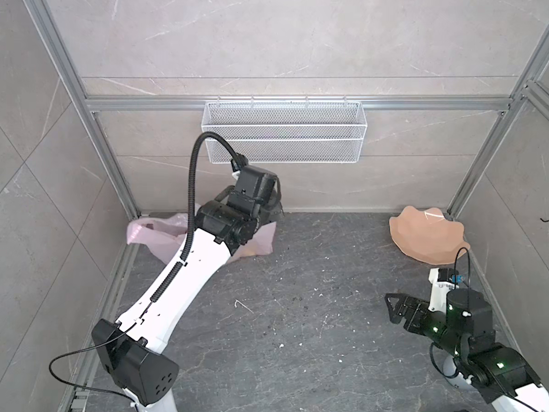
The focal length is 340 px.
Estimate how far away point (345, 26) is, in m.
0.796
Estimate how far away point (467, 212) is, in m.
1.221
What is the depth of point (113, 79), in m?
0.901
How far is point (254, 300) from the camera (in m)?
1.002
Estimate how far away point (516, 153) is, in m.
0.961
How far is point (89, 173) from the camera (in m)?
0.994
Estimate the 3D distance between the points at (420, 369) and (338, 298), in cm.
28.4
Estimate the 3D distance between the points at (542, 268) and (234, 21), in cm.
98.6
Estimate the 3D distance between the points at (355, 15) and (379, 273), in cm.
70.3
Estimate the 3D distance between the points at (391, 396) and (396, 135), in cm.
74.2
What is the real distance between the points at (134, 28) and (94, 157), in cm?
40.6
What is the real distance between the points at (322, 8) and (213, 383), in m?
0.935
